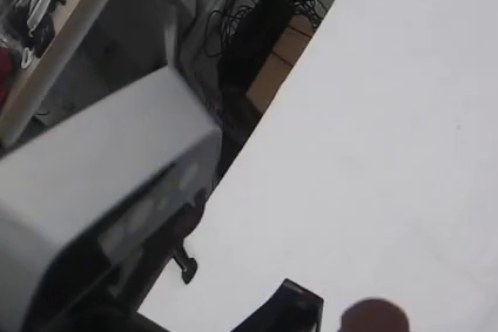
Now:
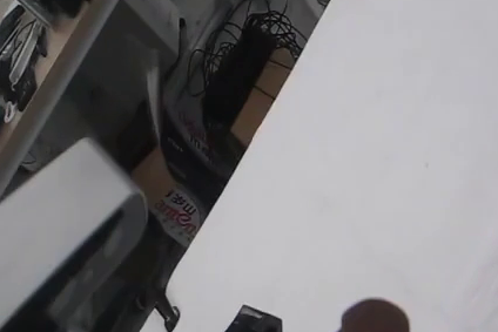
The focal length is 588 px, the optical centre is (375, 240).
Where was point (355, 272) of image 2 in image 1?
[381, 234]
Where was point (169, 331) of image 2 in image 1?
[186, 282]
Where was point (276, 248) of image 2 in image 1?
[298, 206]
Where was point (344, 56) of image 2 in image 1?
[379, 12]
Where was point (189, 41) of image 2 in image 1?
[207, 2]
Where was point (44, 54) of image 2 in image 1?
[62, 2]
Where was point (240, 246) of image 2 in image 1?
[260, 203]
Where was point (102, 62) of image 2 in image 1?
[119, 17]
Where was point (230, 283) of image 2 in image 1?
[249, 240]
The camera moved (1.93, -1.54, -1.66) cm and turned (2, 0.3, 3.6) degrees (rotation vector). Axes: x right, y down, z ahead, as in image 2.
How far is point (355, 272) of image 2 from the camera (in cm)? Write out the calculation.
Match in image 1: (381, 234)
Lens distortion: small
With the camera's turn undone = (381, 234) rotated by (-2, -0.3, -3.6) degrees = (378, 254)
Disparity in x = 378 − 355 = 23 px
Pixels from centre = 378 − 375 = 3 px
Depth = (focal length × move right − pixels from centre × move ahead) ÷ disparity = (588 × 1.93 − 3 × (-1.66)) ÷ 23 = (1134.84 − (-4.98)) ÷ 23 = 1139.82 ÷ 23 = 49.6 cm
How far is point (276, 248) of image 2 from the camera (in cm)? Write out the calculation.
Match in image 1: (298, 206)
Lens distortion: small
With the camera's turn undone = (298, 206) rotated by (-2, -0.3, -3.6) degrees = (294, 232)
Disparity in x = 294 − 276 = 18 px
Pixels from centre = 294 − 375 = -81 px
Depth = (focal length × move right − pixels from centre × move ahead) ÷ disparity = (588 × 1.93 − (-81) × (-1.66)) ÷ 18 = (1134.84 − 134.46) ÷ 18 = 1000.38 ÷ 18 = 55.6 cm
